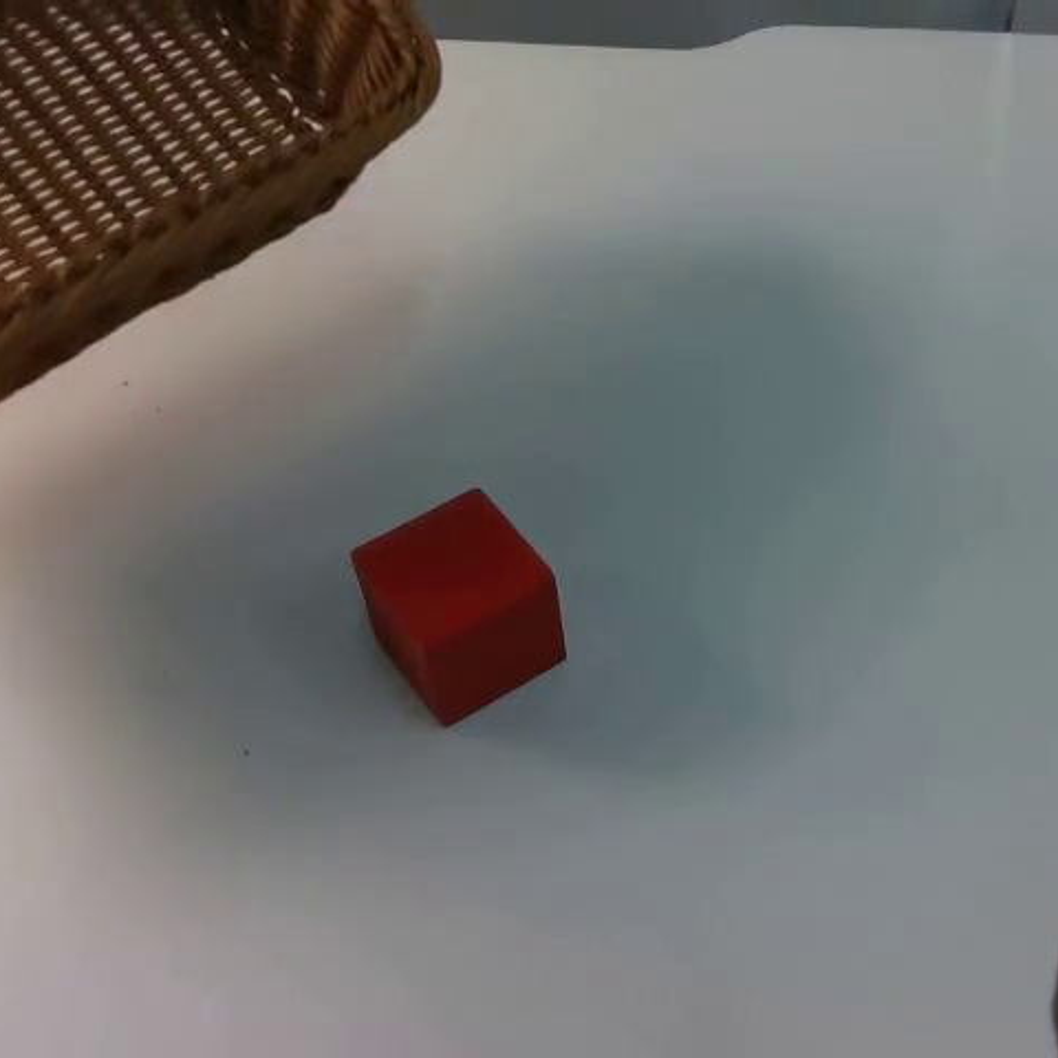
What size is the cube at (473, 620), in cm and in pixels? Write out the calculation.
Physical size ≈ 6.7 cm
Opposite edges: (420, 517), (510, 693)
Size in pixels = √((510 − 420)² + (693 − 517)²) = 198 px
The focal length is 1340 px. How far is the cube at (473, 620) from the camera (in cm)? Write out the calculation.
Distance from the camera = focal length × physical size / size in pixels = 1340 × 6.7 / 198 = 45.3 cm
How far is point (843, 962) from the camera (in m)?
0.397
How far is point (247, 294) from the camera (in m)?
0.592
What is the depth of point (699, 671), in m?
0.464
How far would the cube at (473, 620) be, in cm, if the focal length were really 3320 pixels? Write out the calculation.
Distance from the camera = focal length × physical size / size in pixels = 3320 × 6.7 / 198 = 112.3 cm
